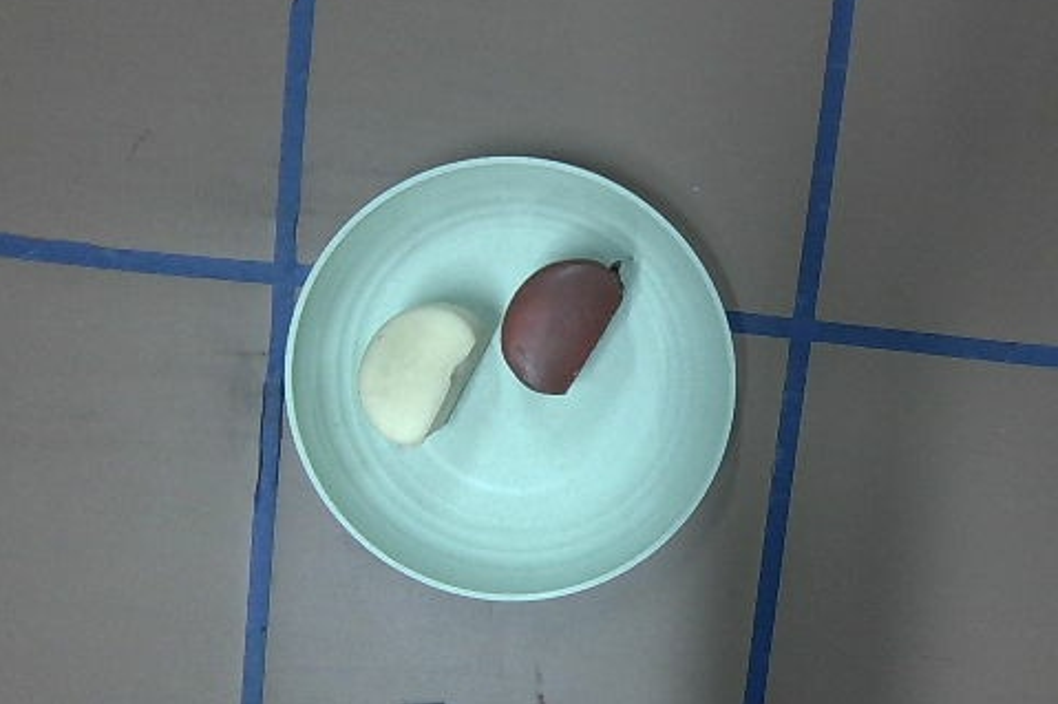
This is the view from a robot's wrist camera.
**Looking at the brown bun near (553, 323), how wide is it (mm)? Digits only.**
40

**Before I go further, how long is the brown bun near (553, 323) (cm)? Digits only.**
6.0

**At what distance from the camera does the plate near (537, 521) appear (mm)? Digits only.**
482

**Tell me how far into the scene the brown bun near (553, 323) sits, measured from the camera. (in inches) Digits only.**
17.2

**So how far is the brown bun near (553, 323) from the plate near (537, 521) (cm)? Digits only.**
10.4

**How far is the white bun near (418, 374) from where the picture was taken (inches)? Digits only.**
17.2

